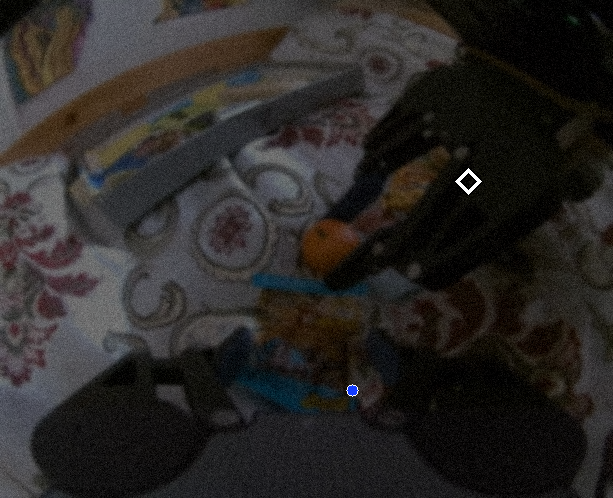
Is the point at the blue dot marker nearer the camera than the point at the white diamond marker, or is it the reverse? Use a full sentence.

Between the point at the blue dot marker and the point at the white diamond marker, the one more in the foreground is the point at the white diamond marker.

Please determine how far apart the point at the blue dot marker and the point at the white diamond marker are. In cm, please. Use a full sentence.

The Euclidean distance from the point at the blue dot marker to the point at the white diamond marker measures 11.5 cm.

